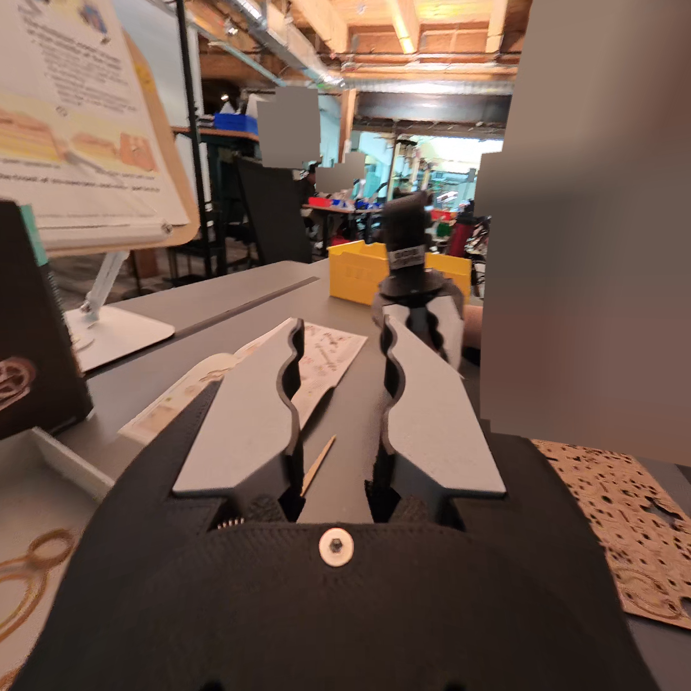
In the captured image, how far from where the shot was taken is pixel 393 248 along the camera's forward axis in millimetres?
315

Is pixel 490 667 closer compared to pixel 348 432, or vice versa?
pixel 490 667

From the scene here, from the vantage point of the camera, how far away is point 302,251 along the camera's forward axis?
1277mm

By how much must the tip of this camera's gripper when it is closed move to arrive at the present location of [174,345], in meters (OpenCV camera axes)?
(-0.222, 0.015, 0.224)

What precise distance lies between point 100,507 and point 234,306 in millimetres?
495

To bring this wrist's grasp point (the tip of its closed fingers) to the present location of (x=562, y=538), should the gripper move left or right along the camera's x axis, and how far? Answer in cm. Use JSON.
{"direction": "right", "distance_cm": 4.1}

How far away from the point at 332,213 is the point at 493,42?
317.1cm

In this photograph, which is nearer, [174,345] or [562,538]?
[562,538]

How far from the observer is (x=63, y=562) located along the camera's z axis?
0.159m

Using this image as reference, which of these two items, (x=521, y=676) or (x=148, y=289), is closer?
(x=521, y=676)

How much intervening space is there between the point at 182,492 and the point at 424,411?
62mm

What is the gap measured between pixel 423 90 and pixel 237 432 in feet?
21.147

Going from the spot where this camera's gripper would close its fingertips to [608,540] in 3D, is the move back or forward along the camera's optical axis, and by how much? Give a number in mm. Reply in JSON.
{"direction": "forward", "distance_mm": 56}

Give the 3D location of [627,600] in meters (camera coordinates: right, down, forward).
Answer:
(0.171, 0.155, 0.176)

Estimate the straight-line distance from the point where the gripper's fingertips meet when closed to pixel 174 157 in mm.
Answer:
377

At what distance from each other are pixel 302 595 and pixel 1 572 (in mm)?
219

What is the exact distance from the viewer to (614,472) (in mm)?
268

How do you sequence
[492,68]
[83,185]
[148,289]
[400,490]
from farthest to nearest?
[492,68], [148,289], [83,185], [400,490]

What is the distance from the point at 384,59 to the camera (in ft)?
15.656

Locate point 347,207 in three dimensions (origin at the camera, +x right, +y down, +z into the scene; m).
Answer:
(0.032, -2.210, 4.654)

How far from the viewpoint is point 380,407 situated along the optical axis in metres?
0.316

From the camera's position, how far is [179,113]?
423.5cm

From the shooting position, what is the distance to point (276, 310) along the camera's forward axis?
1.741 ft

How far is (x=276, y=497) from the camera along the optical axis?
0.075 meters

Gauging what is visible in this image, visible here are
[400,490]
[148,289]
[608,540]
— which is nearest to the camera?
[400,490]

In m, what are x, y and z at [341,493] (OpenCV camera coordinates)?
(-0.003, 0.112, 0.219)

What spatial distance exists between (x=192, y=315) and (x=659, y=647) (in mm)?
562
